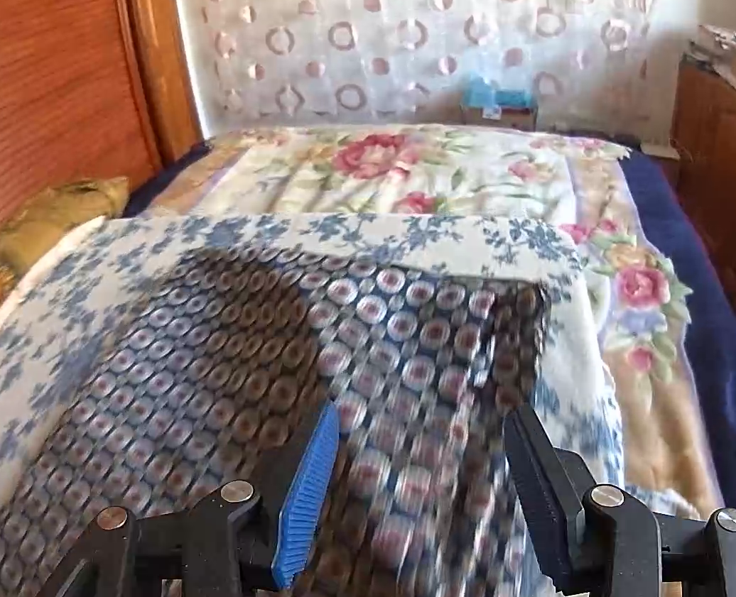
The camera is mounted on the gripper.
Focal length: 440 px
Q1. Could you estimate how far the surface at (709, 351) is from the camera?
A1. 20.6 in or so.

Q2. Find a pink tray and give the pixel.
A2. I can't find the pink tray in this picture.

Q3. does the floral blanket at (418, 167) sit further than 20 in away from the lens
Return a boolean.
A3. True

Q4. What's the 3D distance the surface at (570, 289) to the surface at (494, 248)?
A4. It comes to 3.0 in.

